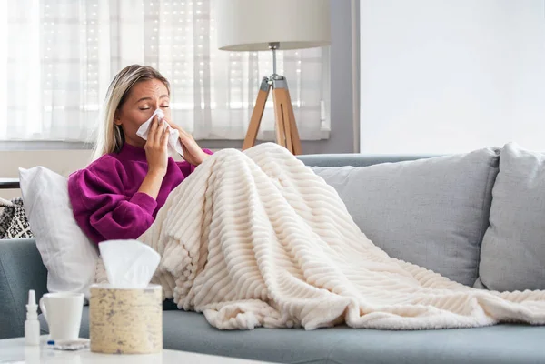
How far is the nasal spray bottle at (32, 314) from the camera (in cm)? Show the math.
Edge pixels: (32, 289), (32, 345)
Real span ≈ 12.1 cm
Apparent span = 345 − 289 = 56 px
Focal length ≈ 1370 px
Distance = focal length × real span ÷ apparent span = 1370 × 12.1 ÷ 56 = 296.0 cm
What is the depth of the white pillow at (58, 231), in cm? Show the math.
Edge pixels: (42, 166), (78, 292)
Real span ≈ 38.3 cm
Apparent span = √((78 − 42)² + (292 − 166)²) = 131 px
Distance = focal length × real span ÷ apparent span = 1370 × 38.3 ÷ 131 = 400.5 cm
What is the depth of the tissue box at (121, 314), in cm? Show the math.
Edge pixels: (89, 319), (162, 319)
Real span ≈ 14.7 cm
Apparent span = 162 − 89 = 73 px
Distance = focal length × real span ÷ apparent span = 1370 × 14.7 ÷ 73 = 275.9 cm
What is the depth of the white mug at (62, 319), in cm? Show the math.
Edge pixels: (62, 292), (62, 340)
Real span ≈ 10.3 cm
Apparent span = 340 − 292 = 48 px
Distance = focal length × real span ÷ apparent span = 1370 × 10.3 ÷ 48 = 294.0 cm
